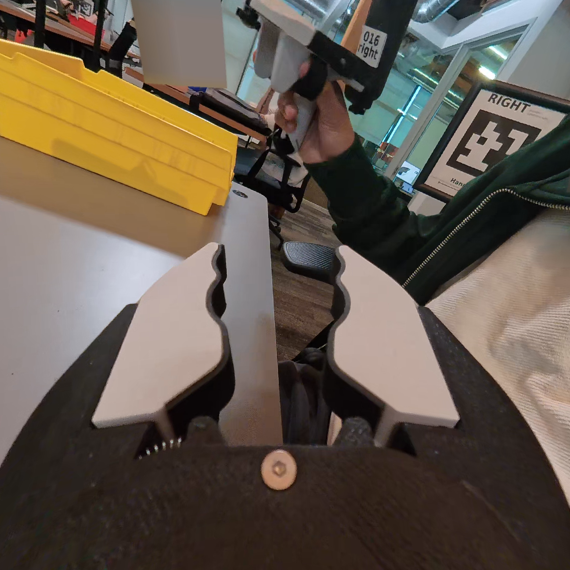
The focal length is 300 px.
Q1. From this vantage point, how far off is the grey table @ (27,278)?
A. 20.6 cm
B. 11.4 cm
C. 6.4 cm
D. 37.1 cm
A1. A. 20.6 cm

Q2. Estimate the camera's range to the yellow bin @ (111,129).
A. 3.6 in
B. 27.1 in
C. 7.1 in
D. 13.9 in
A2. D. 13.9 in

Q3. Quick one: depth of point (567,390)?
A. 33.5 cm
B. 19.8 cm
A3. B. 19.8 cm

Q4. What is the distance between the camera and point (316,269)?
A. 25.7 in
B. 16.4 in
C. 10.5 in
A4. B. 16.4 in

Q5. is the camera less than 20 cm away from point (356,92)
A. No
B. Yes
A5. A. No

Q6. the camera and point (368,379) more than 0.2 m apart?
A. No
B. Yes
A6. A. No

